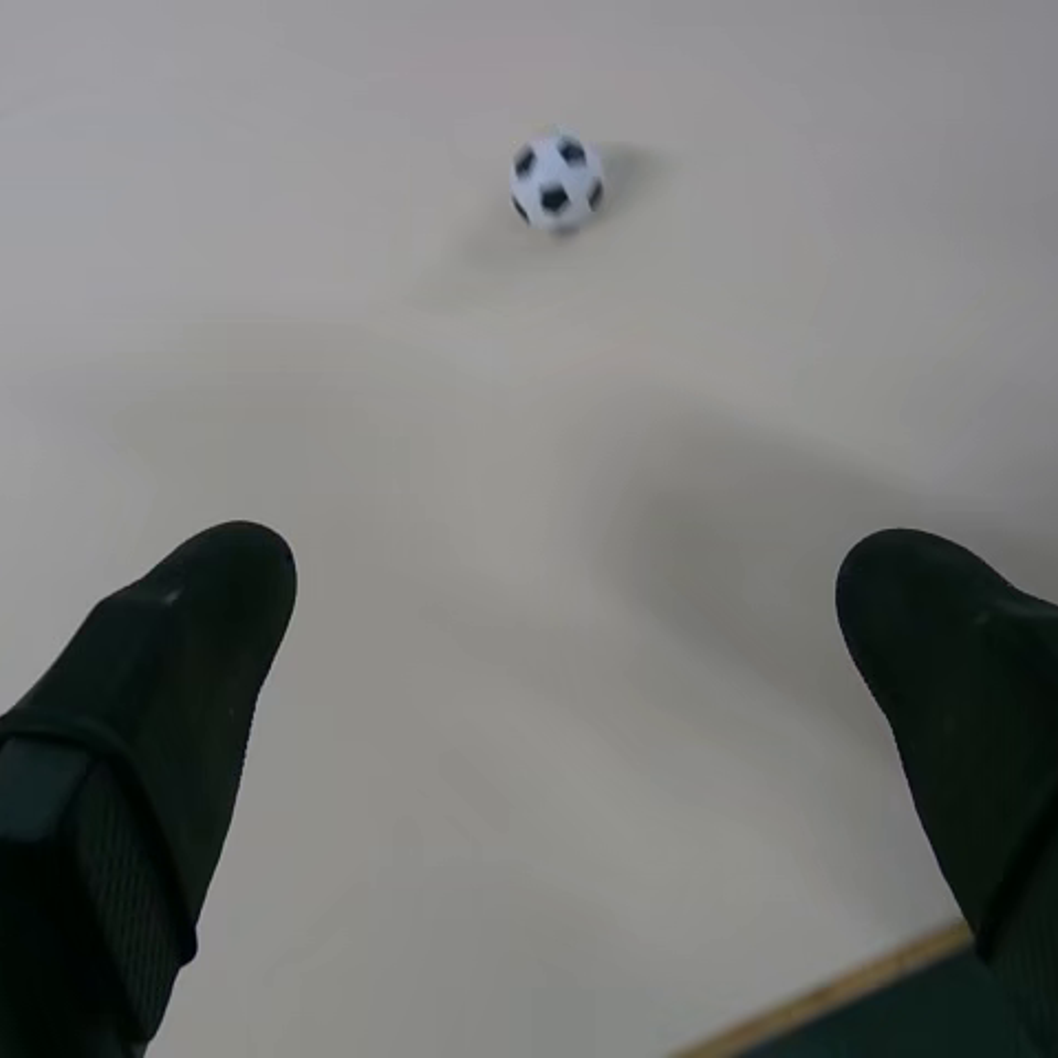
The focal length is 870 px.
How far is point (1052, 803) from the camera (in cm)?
6.6
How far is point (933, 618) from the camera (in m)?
0.09
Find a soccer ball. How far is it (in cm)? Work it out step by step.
Location: (556, 186)
Endpoints: (512, 181), (602, 181)
Apparent size = 602 - 512 = 90 px
Physical size: about 2.3 cm
Depth = focal length * physical size / apparent size = 870 * 2.3 / 90 = 22.2 cm
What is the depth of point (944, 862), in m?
0.08
